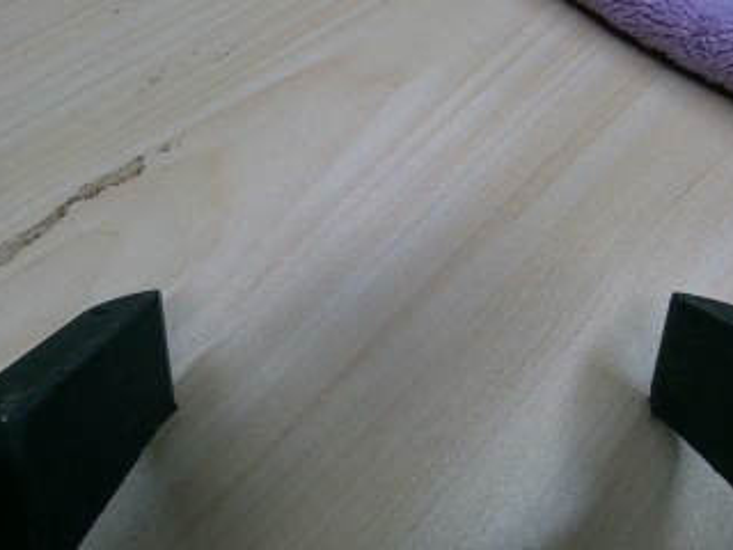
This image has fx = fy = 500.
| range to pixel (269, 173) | 123 millimeters. |
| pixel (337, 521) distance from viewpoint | 88 millimeters. |
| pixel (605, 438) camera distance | 94 millimeters. |
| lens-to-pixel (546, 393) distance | 98 millimeters. |
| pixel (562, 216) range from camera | 117 millimeters. |
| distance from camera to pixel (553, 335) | 104 millimeters. |
